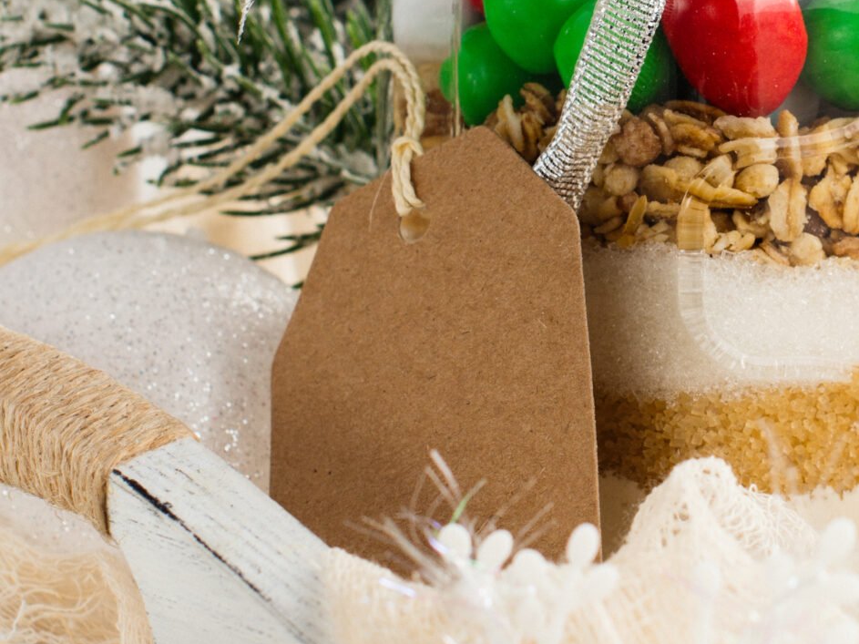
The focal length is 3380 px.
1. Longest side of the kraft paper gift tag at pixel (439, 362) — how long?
About 51 millimetres.
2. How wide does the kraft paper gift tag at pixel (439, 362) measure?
Something like 36 millimetres.
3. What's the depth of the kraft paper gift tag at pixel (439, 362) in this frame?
About 392 millimetres from the camera.
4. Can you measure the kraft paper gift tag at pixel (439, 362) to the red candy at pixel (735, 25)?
Looks like 53 millimetres.
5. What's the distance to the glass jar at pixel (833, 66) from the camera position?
384 millimetres.
